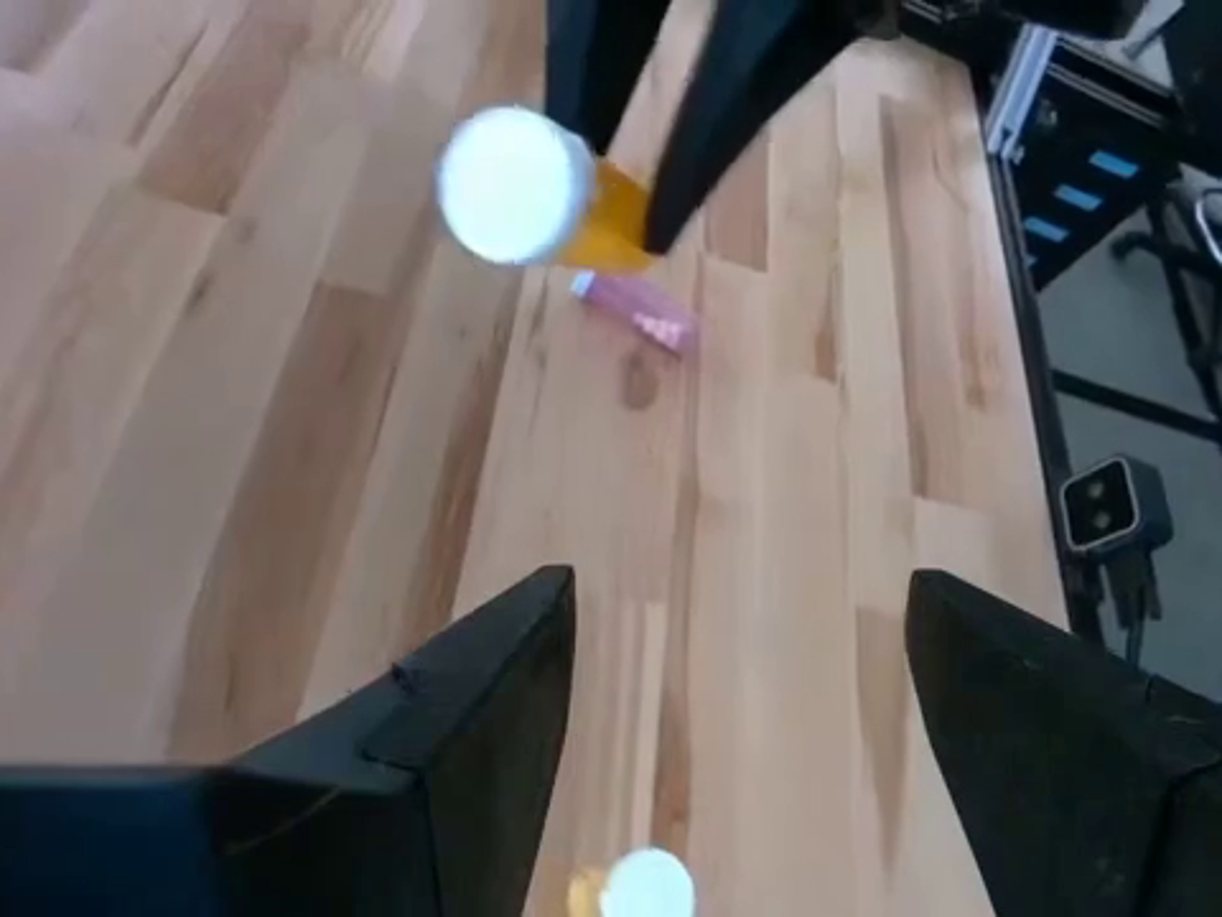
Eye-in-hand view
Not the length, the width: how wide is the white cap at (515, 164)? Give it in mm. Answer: approx. 26 mm
